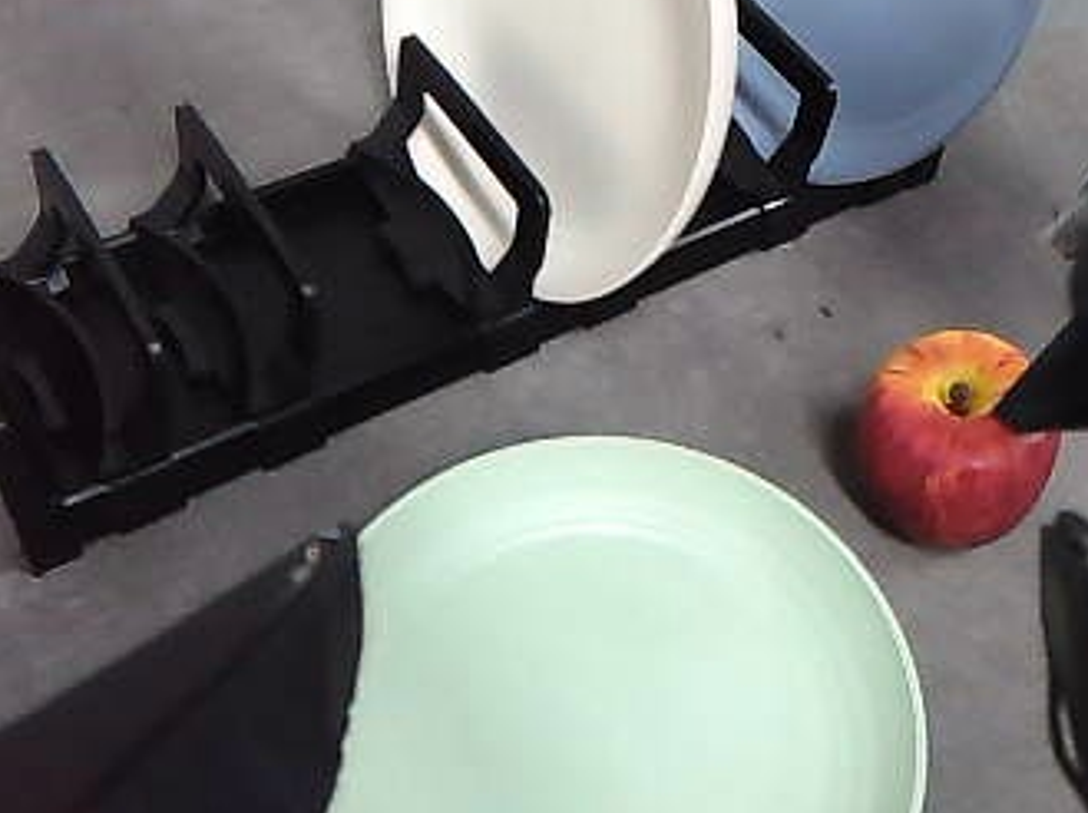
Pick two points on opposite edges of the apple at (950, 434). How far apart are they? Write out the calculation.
Actual span ≈ 7.5 cm
Endpoints: (911, 341), (992, 536)
Span in the image = √((992 - 911)² + (536 - 341)²) = 211 px
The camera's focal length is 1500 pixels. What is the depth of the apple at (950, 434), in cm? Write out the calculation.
Depth = focal length × actual span / span in the image = 1500 × 7.5 / 211 = 53.3 cm
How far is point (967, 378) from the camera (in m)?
0.538
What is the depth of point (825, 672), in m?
0.494
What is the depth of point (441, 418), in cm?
56.0
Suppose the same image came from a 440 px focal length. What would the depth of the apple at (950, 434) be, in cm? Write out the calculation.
Depth = focal length × actual span / span in the image = 440 × 7.5 / 211 = 15.6 cm
